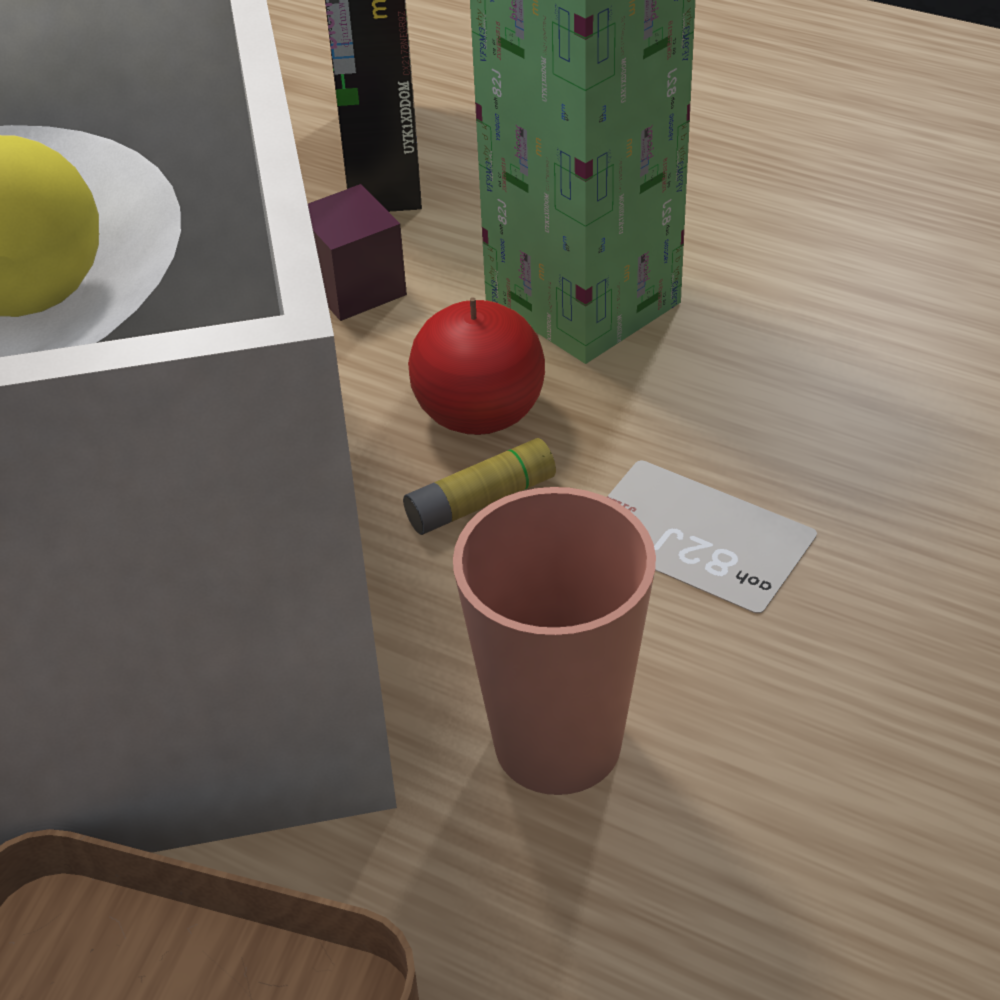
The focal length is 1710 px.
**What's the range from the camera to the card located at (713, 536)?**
approximately 0.712 m

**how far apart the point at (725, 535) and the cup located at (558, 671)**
approximately 0.173 m

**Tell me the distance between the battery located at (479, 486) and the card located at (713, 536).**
approximately 0.100 m

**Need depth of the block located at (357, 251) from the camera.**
approximately 0.803 m

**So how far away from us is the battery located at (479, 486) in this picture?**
approximately 0.716 m

